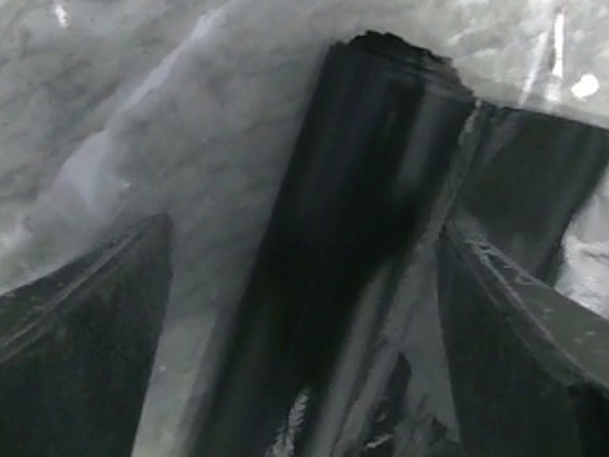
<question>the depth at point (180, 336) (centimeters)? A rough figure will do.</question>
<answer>17 centimeters</answer>
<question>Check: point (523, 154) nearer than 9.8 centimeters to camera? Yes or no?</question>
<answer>no</answer>
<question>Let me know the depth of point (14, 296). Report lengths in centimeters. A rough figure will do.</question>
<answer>10 centimeters</answer>
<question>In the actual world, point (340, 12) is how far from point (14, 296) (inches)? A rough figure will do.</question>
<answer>3 inches</answer>
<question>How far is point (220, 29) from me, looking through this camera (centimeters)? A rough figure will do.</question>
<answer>14 centimeters</answer>
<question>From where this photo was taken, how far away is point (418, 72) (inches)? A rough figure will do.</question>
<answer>6 inches</answer>
